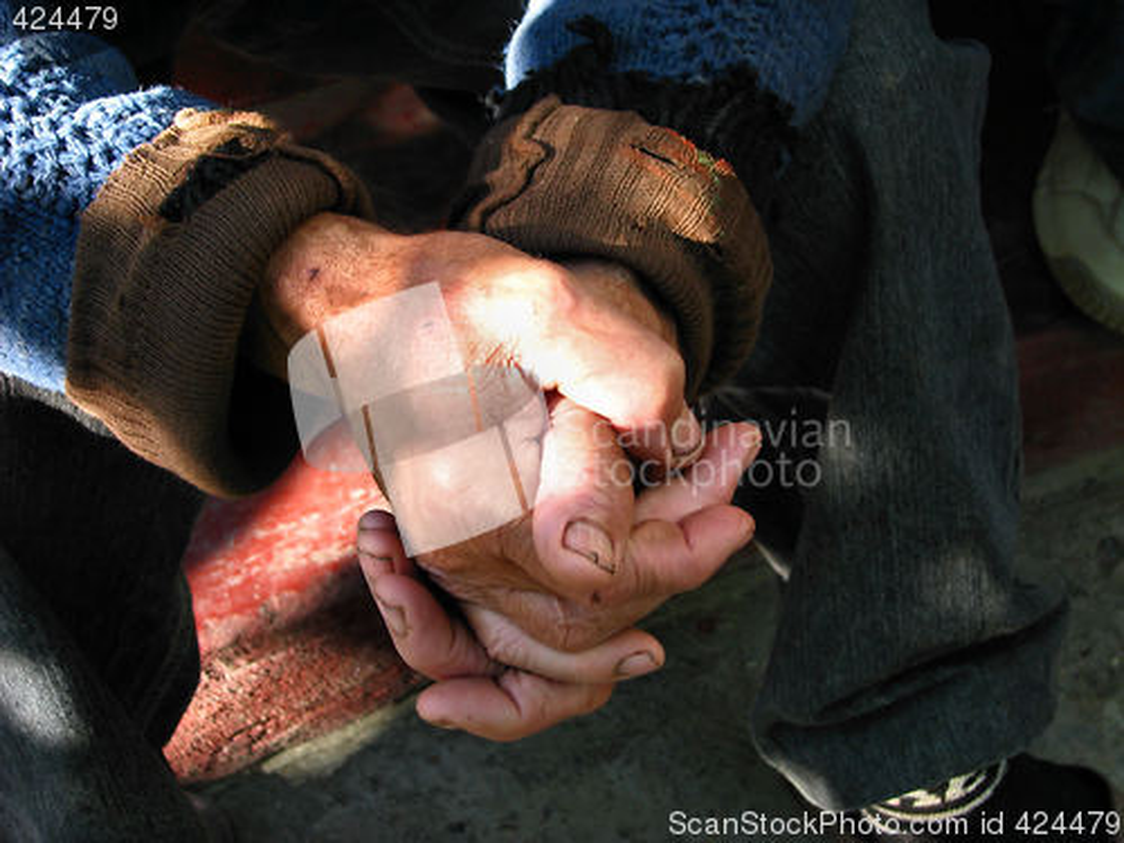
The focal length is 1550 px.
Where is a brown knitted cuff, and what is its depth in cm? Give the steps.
Location: (189, 286)
Edge pixels: (140, 452), (239, 115)
Size in the image = √((239 − 140)² + (452 − 115)²) = 351 px
True size ≈ 11.5 cm
Distance = focal length × true size / size in the image = 1550 × 11.5 / 351 = 50.8 cm
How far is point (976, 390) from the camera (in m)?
0.623
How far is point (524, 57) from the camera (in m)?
0.590
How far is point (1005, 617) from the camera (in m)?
0.605
